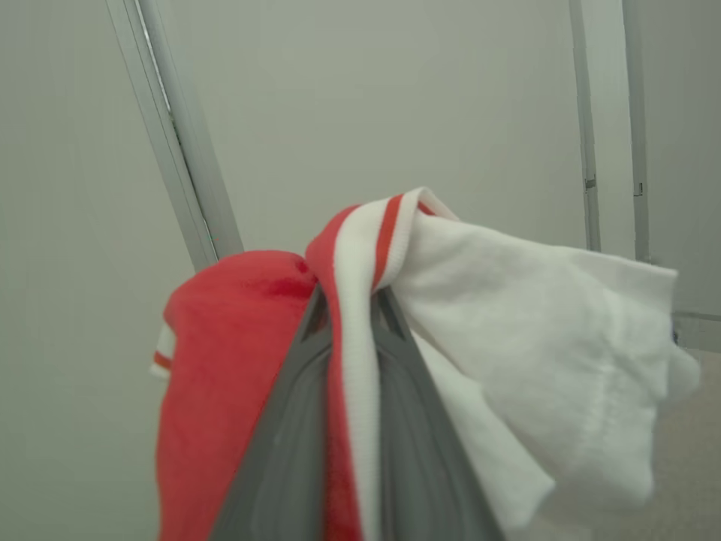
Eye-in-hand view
- How far away from the viewer does the spot at 251,39 sit?
A. 0.467 metres B. 0.216 metres C. 0.318 metres
- A.
- checking depth order, the spot at 659,244 or the spot at 86,279 nearer the camera?
A. the spot at 86,279 B. the spot at 659,244
- A.
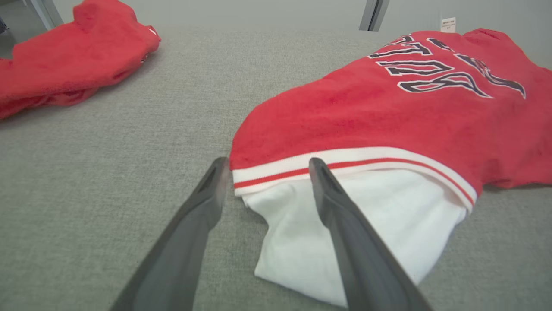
- How far away from the viewer does the spot at 181,125 sit?
A. 0.328 metres B. 0.624 metres C. 0.173 metres D. 1.185 metres
- C.
- checking depth order, the spot at 143,55 or the spot at 255,20 nearer the camera?
A. the spot at 143,55 B. the spot at 255,20
- A.
